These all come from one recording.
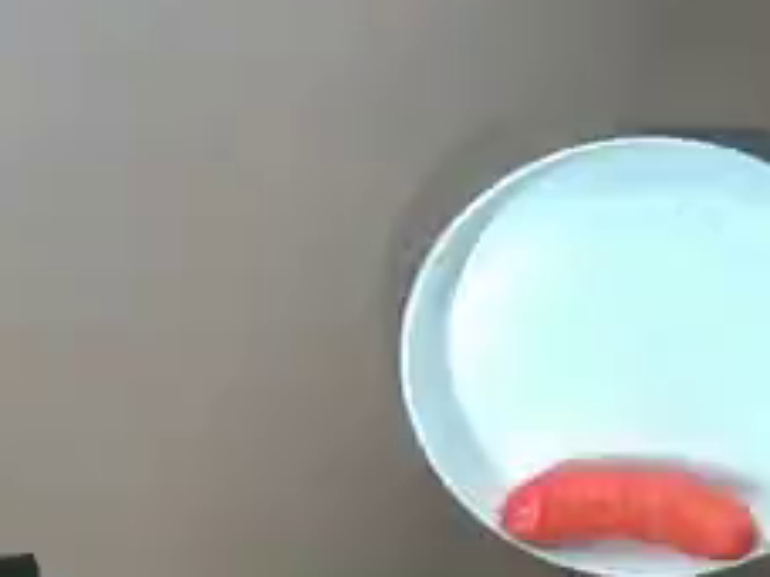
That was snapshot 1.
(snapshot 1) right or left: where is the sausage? Right.
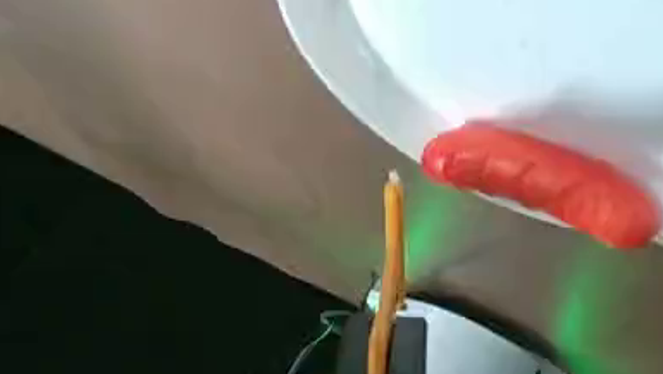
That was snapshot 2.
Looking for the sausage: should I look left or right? Right.
